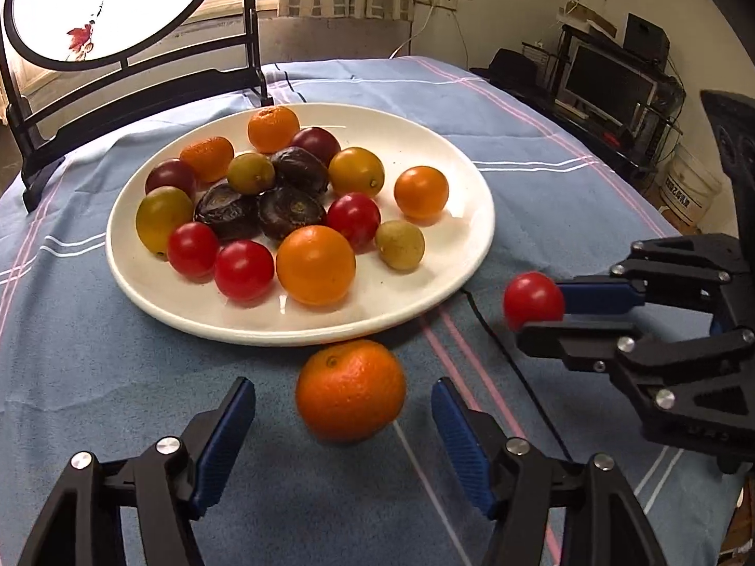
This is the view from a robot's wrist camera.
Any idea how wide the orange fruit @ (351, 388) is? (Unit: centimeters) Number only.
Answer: 4
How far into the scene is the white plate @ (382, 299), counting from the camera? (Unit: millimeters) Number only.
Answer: 161
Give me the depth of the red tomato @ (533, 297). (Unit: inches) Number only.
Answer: 4
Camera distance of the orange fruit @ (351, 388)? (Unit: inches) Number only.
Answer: 4
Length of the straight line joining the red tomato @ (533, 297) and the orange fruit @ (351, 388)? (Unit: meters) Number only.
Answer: 0.08
